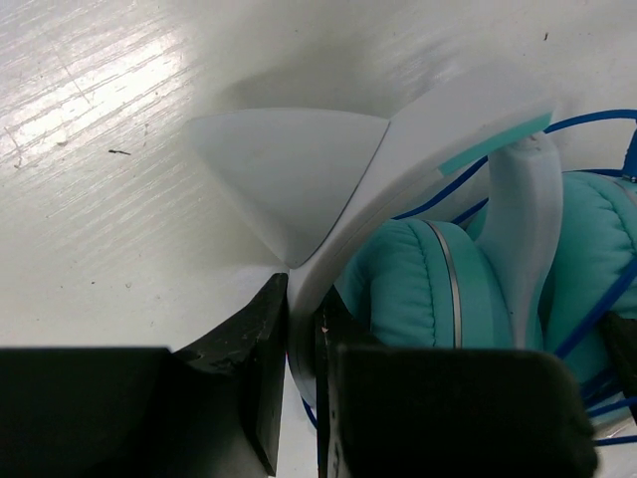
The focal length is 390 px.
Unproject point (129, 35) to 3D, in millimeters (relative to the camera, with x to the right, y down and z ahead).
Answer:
(-55, -60, 113)

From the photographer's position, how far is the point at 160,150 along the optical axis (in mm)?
129

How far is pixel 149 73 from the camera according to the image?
0.388ft

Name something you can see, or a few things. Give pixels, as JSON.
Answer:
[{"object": "white band", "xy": [418, 149]}, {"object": "cable", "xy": [595, 310]}]

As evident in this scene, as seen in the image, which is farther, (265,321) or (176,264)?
(176,264)

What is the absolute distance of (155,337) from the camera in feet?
0.537

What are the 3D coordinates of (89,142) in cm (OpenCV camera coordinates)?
(-7.3, -3.2, 12.4)

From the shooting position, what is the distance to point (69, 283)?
14.4 centimetres

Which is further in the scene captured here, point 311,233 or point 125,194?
point 125,194

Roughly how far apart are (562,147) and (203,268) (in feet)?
0.511

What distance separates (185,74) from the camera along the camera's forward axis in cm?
12.0

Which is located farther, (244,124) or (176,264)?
(176,264)

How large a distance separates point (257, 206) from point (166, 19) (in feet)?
0.209

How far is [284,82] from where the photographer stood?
127 mm

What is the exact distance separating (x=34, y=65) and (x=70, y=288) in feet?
0.253

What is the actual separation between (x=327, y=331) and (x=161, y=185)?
0.268ft

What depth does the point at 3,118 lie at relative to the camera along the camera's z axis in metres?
0.116

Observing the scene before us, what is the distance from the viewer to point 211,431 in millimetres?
55
